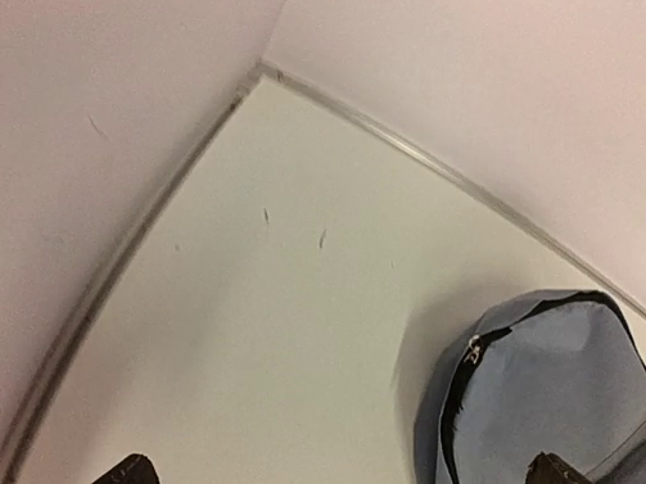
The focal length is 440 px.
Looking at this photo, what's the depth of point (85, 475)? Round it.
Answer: 27 cm
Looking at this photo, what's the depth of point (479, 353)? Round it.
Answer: 35 cm
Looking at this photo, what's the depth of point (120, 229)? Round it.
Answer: 36 cm
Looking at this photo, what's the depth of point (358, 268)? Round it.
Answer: 45 cm
